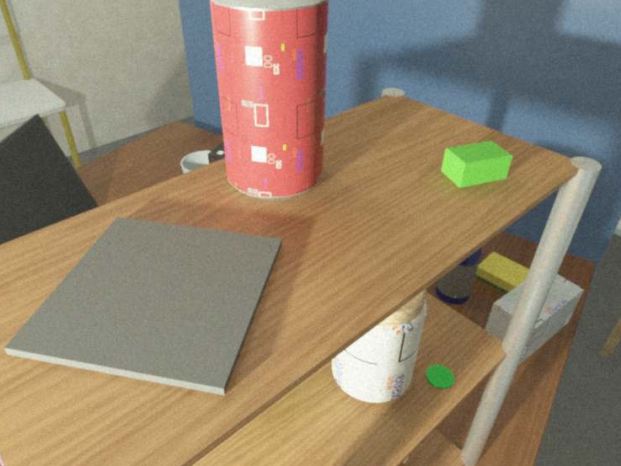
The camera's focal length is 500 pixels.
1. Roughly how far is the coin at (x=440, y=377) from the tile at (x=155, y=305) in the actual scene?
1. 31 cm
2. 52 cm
1
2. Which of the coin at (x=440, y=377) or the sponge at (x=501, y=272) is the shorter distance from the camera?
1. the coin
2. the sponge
1
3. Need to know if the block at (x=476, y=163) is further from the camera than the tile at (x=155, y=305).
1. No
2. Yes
2
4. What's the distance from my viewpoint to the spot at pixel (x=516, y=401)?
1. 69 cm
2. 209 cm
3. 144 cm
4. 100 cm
1
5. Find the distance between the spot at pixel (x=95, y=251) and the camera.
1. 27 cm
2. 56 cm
1
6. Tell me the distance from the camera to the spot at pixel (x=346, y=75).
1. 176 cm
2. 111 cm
2
